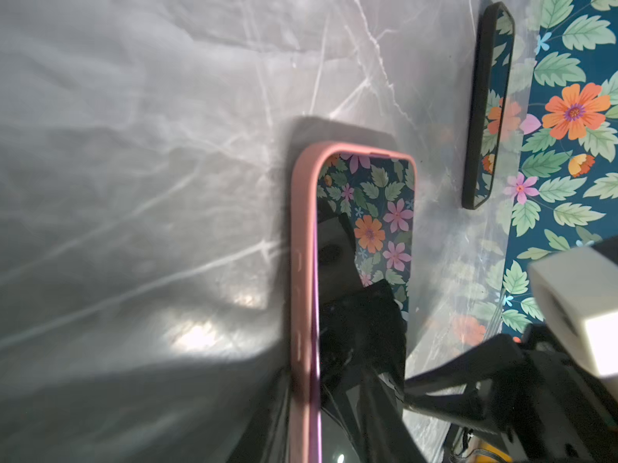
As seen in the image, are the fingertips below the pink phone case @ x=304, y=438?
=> No.
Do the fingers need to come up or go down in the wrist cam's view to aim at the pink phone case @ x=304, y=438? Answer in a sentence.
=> The gripper should go down.
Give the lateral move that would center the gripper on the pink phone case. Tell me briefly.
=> Close to 0.7 cm to the left.
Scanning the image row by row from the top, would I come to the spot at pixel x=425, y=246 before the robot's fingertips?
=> Yes.
